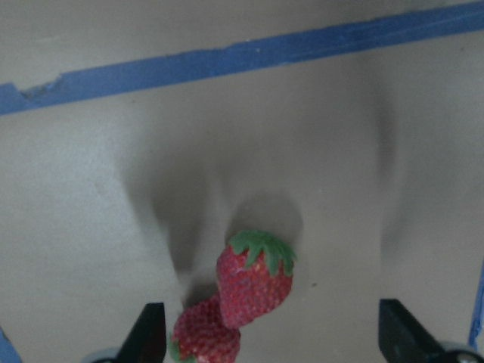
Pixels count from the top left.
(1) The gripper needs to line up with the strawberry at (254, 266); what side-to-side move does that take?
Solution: Looks like 0.8 cm to the left.
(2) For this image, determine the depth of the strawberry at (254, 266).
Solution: The strawberry at (254, 266) sits about 13.0 cm away.
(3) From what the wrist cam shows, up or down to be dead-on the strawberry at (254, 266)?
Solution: That's a move up.
